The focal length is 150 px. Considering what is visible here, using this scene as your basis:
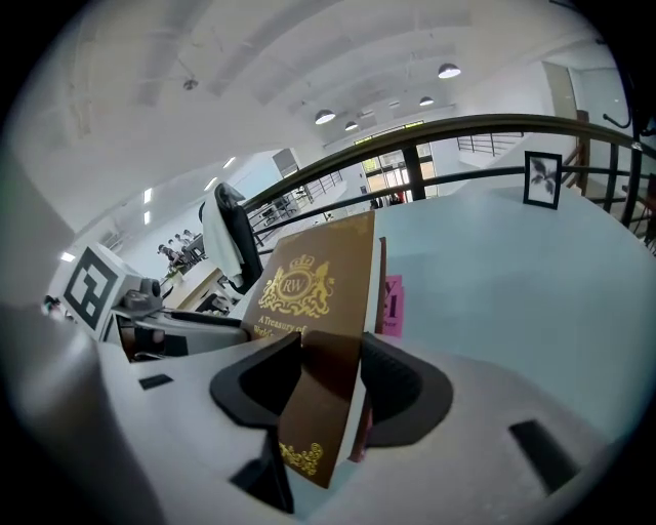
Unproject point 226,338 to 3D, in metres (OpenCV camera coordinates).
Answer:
(-0.099, 0.078, 0.121)

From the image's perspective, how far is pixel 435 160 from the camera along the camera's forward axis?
490.2cm

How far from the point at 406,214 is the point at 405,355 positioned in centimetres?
50.7

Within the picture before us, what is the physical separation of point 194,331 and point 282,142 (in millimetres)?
5578

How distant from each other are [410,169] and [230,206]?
891 millimetres

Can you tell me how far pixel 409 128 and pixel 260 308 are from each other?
0.74 metres

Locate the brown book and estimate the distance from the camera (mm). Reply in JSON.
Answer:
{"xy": [314, 298], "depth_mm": 126}

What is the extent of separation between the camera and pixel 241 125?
9.166ft

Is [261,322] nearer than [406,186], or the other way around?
[261,322]

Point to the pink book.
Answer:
[392,303]

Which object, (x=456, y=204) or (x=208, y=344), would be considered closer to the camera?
(x=208, y=344)

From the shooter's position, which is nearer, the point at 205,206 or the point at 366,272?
the point at 366,272

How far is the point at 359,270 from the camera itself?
4.78 inches

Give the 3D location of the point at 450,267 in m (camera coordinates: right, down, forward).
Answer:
(0.231, 0.020, 0.251)

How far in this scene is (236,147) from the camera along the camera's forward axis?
2925 millimetres

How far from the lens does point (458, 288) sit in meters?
0.21

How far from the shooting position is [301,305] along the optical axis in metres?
0.13

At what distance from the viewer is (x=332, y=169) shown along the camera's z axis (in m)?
0.67

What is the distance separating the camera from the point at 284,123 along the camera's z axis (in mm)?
3851
